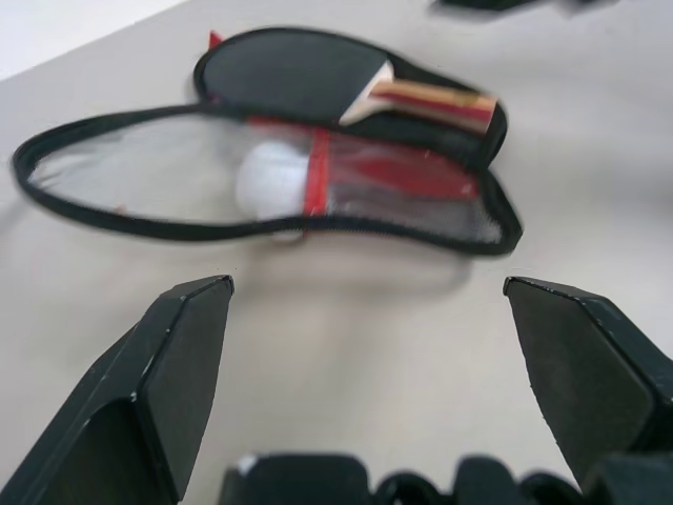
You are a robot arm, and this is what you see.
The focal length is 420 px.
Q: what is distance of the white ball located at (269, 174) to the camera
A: about 0.238 m
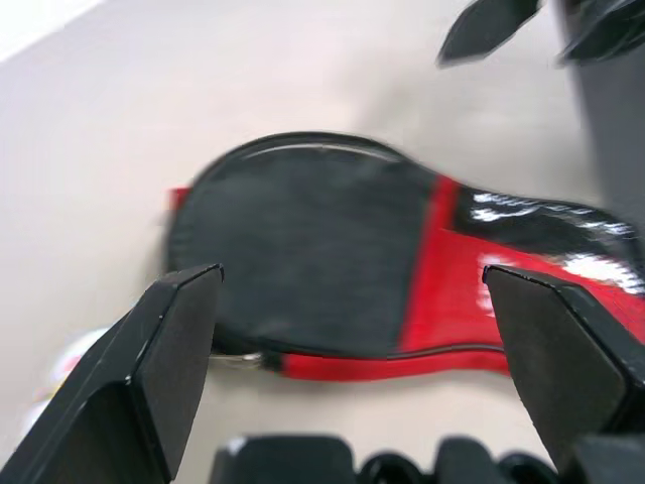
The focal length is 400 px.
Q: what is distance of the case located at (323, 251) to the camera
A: about 0.236 m
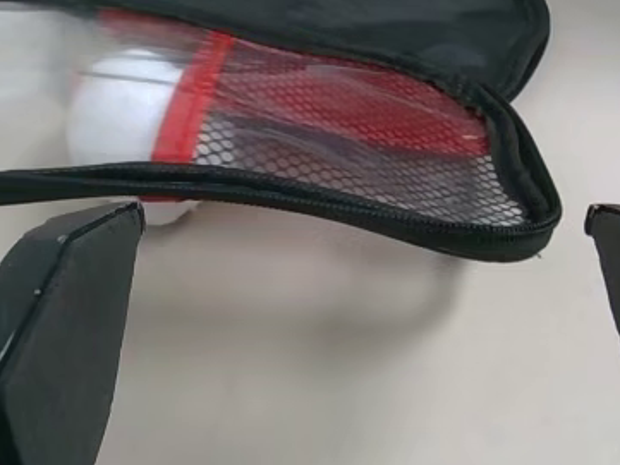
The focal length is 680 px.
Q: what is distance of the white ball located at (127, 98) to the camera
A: about 0.202 m
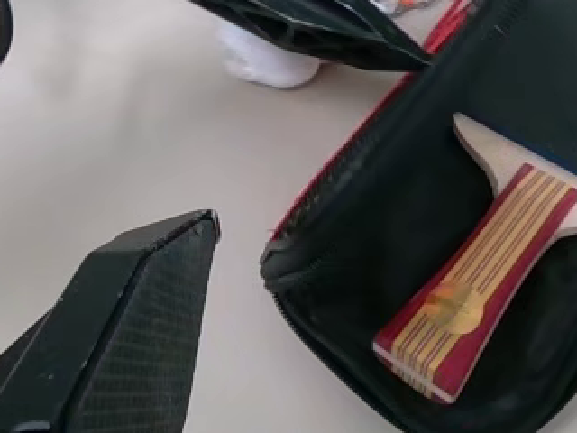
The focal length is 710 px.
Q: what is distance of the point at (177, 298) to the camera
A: about 0.092 m
